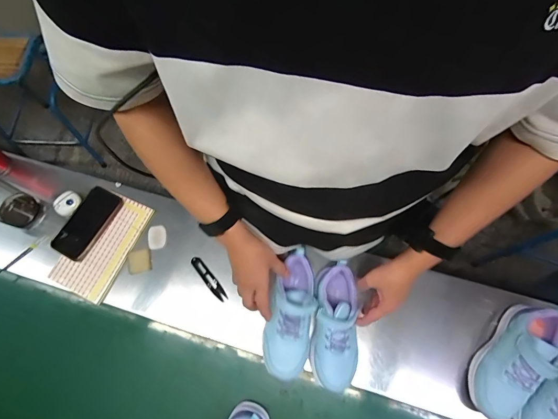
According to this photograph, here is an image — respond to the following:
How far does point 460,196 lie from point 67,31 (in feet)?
1.417

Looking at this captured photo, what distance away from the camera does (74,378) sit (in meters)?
0.624

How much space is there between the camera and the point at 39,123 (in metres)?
1.660

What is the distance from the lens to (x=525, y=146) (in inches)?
13.67

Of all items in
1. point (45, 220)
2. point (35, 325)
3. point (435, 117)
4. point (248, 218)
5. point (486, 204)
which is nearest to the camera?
point (435, 117)

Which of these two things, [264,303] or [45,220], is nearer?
[264,303]

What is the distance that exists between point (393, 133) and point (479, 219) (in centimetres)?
22.4

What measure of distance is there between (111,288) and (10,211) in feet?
0.917

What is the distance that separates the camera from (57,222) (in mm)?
660

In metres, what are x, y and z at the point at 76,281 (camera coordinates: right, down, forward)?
(-0.399, 0.143, 0.601)

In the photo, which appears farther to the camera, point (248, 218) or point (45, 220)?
point (45, 220)

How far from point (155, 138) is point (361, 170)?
0.841ft

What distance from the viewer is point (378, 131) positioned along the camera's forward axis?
231 millimetres

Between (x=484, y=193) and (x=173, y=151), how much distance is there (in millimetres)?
383

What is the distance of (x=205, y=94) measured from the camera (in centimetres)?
24.0

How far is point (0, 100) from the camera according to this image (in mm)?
1449

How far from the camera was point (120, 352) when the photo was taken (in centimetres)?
69.2

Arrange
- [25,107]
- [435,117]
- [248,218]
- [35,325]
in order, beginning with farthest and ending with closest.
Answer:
1. [25,107]
2. [35,325]
3. [248,218]
4. [435,117]

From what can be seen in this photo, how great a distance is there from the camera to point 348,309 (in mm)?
514

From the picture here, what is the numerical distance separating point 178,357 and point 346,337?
45.9cm

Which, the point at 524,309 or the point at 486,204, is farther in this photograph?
the point at 524,309

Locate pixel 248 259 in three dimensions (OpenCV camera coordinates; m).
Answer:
(-0.045, 0.075, 0.462)

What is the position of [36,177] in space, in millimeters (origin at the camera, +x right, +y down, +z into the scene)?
(-584, -75, 751)
